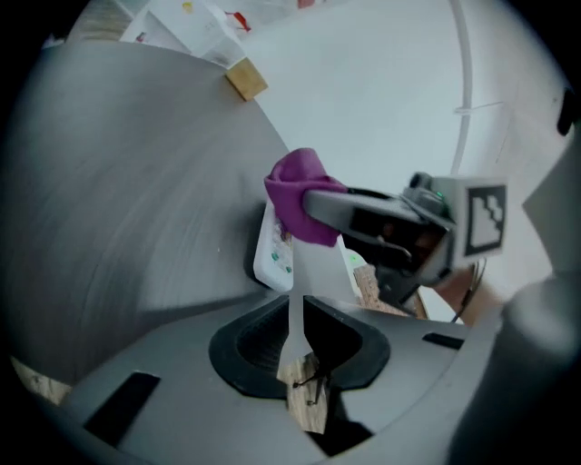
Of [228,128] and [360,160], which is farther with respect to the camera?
[360,160]

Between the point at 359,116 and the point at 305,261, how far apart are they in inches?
30.35

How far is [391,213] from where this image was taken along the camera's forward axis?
0.266 ft

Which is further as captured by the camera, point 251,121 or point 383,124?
point 383,124

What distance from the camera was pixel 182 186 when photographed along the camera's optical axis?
0.078m

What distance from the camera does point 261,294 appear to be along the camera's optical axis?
0.113 m

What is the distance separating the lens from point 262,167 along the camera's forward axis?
0.764 ft

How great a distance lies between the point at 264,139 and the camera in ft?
1.060

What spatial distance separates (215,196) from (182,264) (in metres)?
0.065

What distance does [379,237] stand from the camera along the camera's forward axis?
0.089 metres

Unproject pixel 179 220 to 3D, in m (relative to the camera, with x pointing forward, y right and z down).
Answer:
(0.070, -0.070, -0.007)

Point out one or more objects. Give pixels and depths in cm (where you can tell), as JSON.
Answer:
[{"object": "white remote control", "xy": [273, 254], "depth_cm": 11.9}, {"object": "tabletop", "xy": [136, 181]}]

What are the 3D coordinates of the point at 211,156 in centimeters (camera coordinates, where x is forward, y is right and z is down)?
(11.5, -8.2, -7.5)

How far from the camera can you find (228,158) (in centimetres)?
14.2

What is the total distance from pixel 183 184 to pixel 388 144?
1012 mm

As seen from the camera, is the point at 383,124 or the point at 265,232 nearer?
the point at 265,232

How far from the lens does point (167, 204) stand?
0.064m
